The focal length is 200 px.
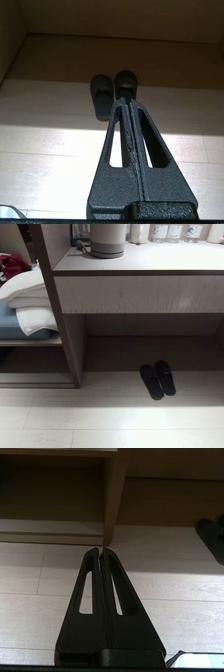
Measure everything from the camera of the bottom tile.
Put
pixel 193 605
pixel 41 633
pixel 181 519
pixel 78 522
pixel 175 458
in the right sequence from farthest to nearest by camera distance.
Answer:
pixel 175 458 → pixel 181 519 → pixel 78 522 → pixel 193 605 → pixel 41 633

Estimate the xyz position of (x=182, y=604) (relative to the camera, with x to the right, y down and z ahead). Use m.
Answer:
(0.266, 0.168, 0.818)

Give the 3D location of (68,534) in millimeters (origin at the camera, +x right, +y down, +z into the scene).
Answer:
(-184, -108, 848)

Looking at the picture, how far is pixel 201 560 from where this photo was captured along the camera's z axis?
3.116 feet

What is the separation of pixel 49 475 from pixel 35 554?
0.48m

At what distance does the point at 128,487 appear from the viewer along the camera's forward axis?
1.18m

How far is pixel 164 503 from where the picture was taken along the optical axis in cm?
114.0

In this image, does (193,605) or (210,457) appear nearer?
(193,605)

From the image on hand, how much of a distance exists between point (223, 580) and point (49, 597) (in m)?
0.71

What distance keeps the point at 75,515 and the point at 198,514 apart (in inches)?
25.18

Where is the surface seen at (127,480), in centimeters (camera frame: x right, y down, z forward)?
(8.8, -46.2, 120.2)

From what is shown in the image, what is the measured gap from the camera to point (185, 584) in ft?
2.85

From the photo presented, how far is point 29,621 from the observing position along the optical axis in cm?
69.1

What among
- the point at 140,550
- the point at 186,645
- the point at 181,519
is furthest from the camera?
the point at 181,519

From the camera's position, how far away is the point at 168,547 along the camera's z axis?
3.185ft

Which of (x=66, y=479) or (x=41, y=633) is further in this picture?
(x=66, y=479)

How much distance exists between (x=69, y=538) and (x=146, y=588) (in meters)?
0.38

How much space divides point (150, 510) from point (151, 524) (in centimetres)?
9.7

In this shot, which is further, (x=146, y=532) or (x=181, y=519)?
(x=181, y=519)

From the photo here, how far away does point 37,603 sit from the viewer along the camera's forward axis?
0.73 m

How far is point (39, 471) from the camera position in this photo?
1.07 meters

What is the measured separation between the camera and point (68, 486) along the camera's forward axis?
1.03 meters

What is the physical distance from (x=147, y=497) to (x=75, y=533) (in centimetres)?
51.8
